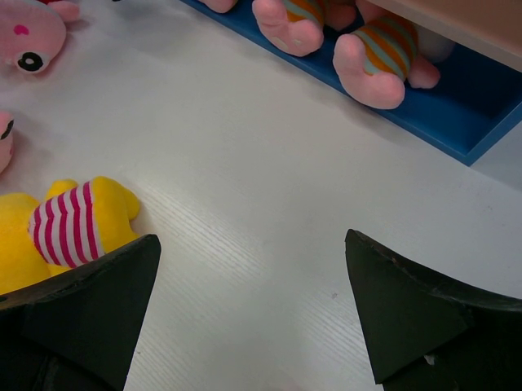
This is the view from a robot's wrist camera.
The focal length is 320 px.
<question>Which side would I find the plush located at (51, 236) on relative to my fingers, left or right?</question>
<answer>left</answer>
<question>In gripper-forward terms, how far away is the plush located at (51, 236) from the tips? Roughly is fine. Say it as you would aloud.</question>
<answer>three inches</answer>
